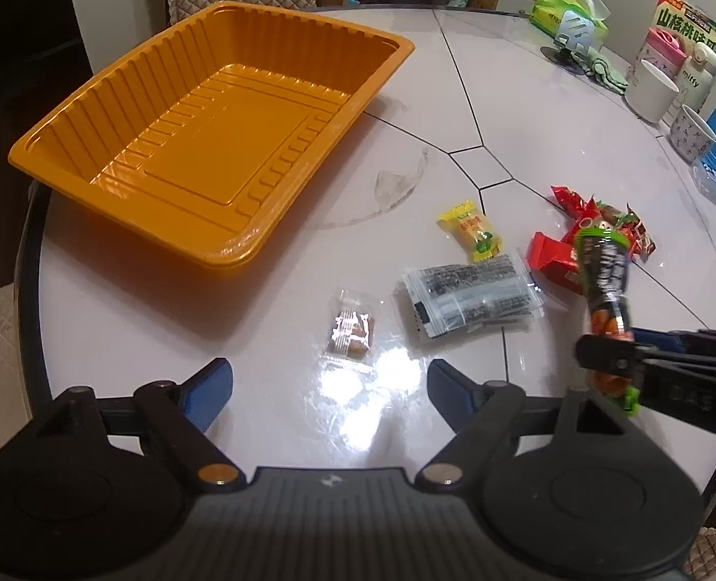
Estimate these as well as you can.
**Please estimate how far the round white table @ (443, 100) lies from the empty orange tray @ (216, 142).**
Best guess: 9.1 inches.

**Please report the distance between the lens and the yellow candy @ (471, 229).**
Close to 10.0 inches.

**Looking at this photo, is the tissue pack @ (549, 11) or the round white table @ (443, 100) farther from where the picture was taken?**
the tissue pack

**Which one is more in the foreground, the spot at (590, 84) or the seaweed pack @ (469, 300)?**
It's the seaweed pack @ (469, 300).

**distance camera the empty orange tray @ (216, 142)**
I'd say 10.9 inches.

**Okay, how far behind the spot at (319, 456) does the spot at (466, 41) sit?**
Approximately 10.7 inches.

**How far from the camera would you say the spot at (403, 148) is?**
Somewhere near 12.0 inches.

